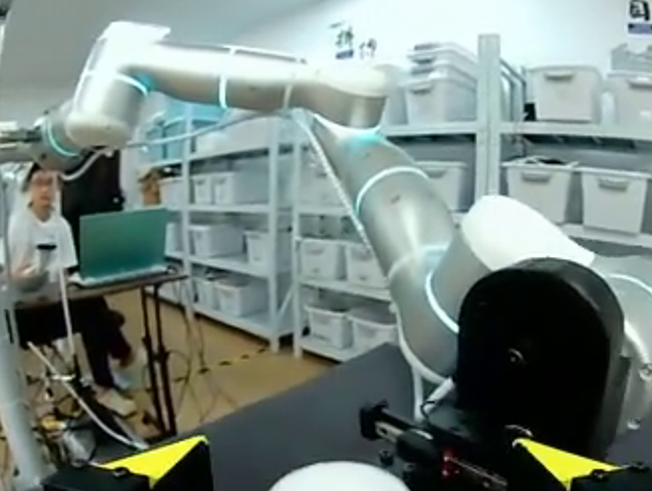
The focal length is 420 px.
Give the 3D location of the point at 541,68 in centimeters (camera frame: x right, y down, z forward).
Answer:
(84.1, -74.7, 143.8)

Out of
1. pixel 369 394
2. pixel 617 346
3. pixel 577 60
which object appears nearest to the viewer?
pixel 617 346

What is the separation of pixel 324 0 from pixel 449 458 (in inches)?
134.63

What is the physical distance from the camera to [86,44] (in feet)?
11.560

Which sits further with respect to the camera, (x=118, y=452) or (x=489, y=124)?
(x=489, y=124)

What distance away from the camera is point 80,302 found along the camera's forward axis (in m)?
1.617

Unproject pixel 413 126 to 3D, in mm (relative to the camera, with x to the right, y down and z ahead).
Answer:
(392, -555, 1861)

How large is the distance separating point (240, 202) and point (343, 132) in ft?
7.959

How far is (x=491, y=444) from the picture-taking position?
0.146m

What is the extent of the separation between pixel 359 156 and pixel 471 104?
5.286 ft

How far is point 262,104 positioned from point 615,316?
57.8 cm

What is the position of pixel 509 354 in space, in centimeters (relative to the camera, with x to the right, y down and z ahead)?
(7.1, 4.1, 14.8)

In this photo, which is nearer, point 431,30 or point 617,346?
point 617,346

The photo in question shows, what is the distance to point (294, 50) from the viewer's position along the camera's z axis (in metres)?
3.169

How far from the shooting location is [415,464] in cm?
16.0

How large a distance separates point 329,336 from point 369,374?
164.6cm

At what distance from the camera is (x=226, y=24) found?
349.8cm

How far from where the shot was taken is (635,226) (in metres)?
1.282

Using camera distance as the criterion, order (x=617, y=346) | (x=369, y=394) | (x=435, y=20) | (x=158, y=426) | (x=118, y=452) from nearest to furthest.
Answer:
1. (x=617, y=346)
2. (x=369, y=394)
3. (x=118, y=452)
4. (x=158, y=426)
5. (x=435, y=20)

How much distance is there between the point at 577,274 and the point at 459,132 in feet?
5.751

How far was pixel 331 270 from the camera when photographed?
2249mm

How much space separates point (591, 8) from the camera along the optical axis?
1667 mm

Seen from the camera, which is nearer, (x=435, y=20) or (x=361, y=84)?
(x=361, y=84)
